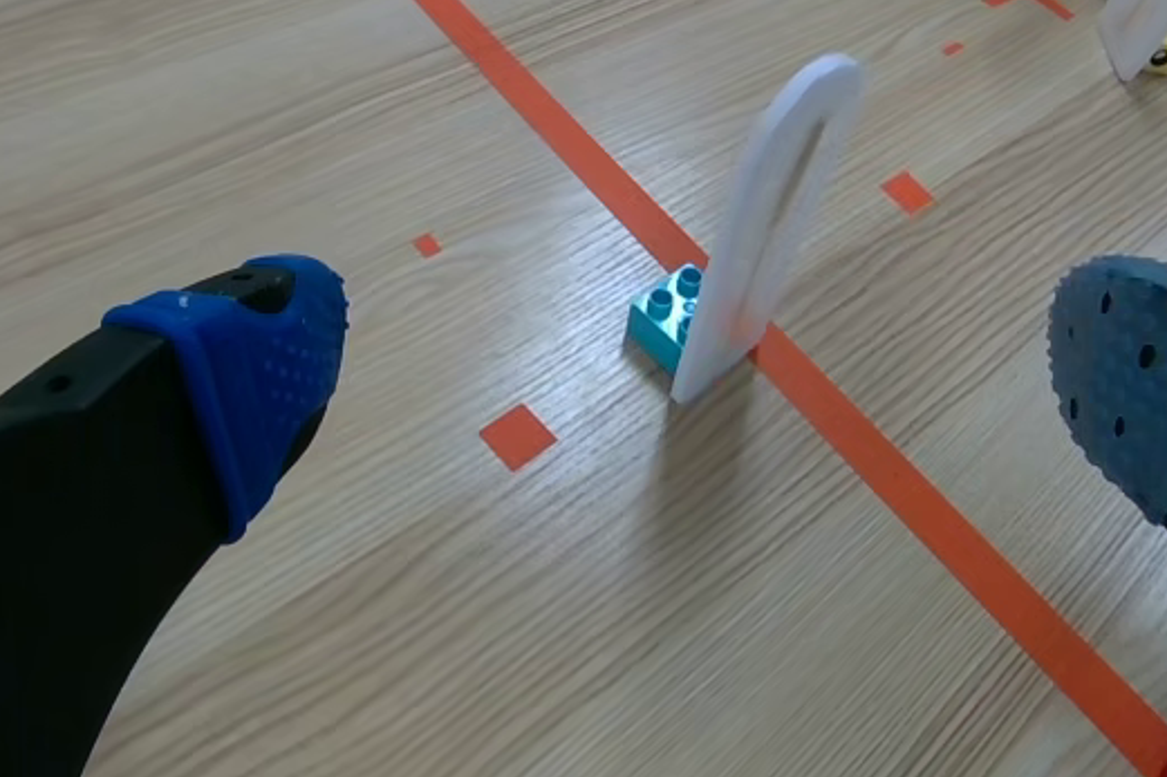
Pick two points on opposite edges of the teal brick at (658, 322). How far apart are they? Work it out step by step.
Physical size ~ 3.4 cm
Opposite edges: (649, 355), (673, 271)
Size in the image = sqrt((673 - 649)**2 + (355 - 271)**2) = 87 px
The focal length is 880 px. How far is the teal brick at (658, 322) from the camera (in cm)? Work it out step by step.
Depth = focal length * physical size / size in the image = 880 * 3.4 / 87 = 34.4 cm
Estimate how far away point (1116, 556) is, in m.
0.313
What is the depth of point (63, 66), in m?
0.383
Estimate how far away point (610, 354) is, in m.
0.334
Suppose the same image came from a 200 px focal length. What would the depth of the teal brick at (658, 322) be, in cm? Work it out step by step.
Depth = focal length * physical size / size in the image = 200 * 3.4 / 87 = 7.8 cm
